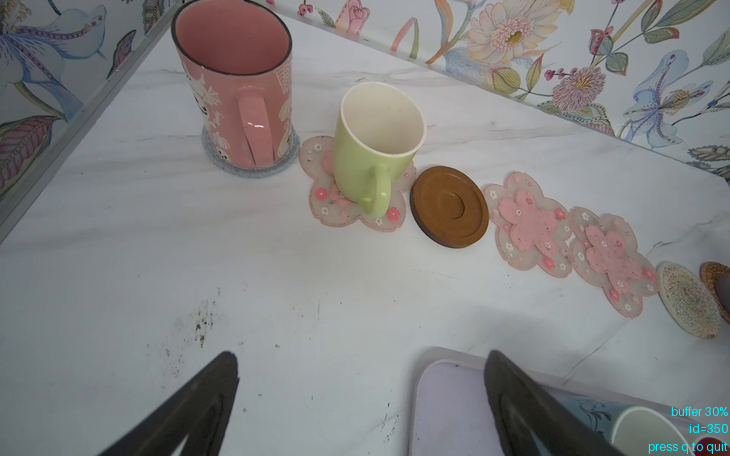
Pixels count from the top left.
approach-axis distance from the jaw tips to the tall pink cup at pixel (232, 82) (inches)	5.9
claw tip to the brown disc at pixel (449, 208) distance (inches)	11.0
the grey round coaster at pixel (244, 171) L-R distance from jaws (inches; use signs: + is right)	-5.1
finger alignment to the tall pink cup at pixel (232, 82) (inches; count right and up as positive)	[-3.6, 3.5]
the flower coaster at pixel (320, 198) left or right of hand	left
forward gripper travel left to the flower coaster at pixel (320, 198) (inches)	8.7
